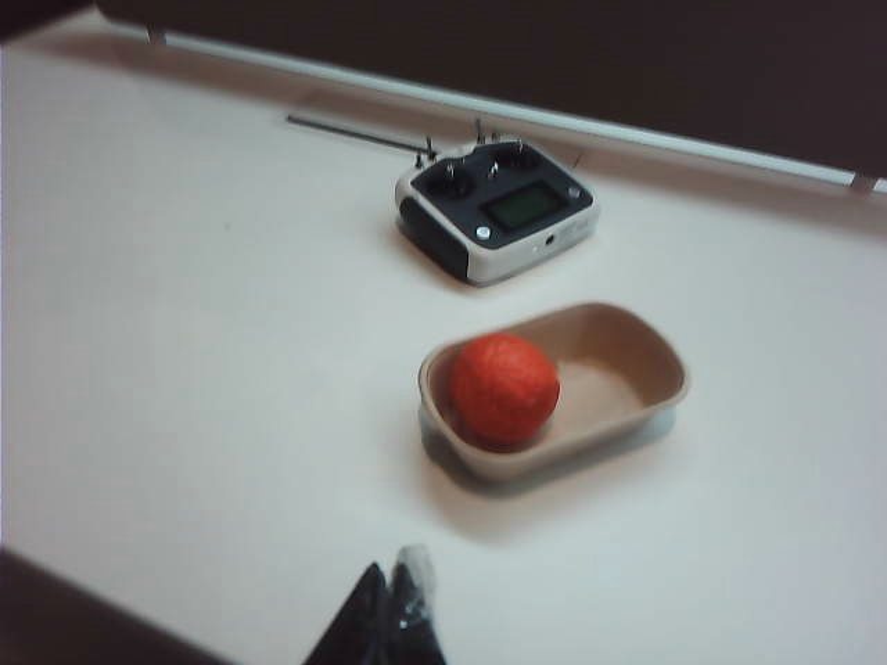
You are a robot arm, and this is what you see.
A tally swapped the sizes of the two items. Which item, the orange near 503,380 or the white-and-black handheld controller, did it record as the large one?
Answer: the orange
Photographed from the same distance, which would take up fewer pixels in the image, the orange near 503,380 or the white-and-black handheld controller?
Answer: the orange
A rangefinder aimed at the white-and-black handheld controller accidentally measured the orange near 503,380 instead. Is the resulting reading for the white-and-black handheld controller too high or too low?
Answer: too low
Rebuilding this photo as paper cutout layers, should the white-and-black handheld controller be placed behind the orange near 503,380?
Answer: yes
